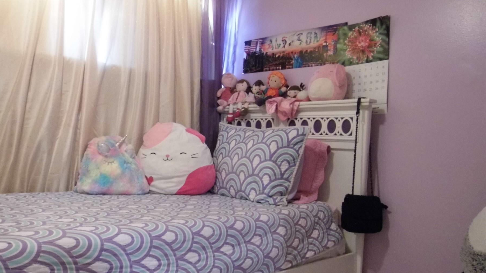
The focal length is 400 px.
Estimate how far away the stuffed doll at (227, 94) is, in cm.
273.9
